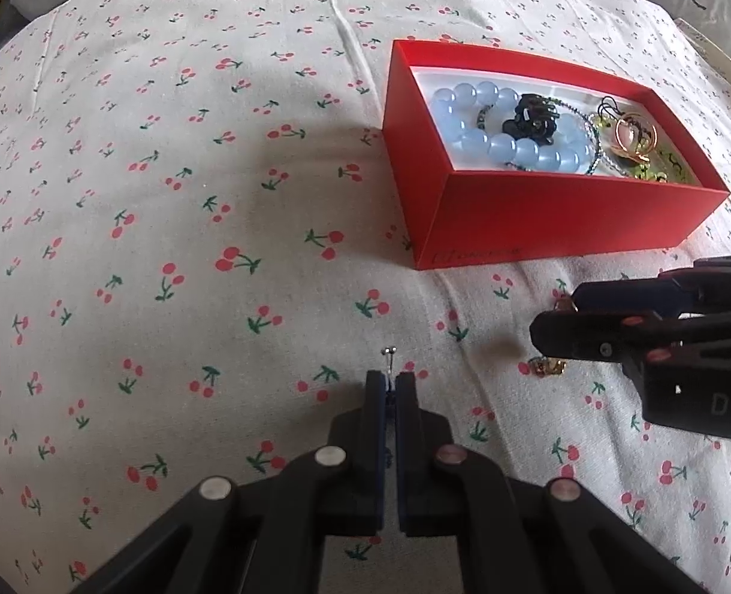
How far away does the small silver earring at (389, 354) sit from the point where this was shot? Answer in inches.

Approximately 5.0 in.

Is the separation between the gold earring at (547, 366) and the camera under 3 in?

Nope.

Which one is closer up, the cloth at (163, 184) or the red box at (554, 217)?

The red box is closer to the camera.

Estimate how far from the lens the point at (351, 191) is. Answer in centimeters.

Estimated at 15.7 cm.

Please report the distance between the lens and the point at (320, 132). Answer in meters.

About 0.171 m from the camera.

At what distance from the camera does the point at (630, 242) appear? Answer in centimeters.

Approximately 15.2 cm.

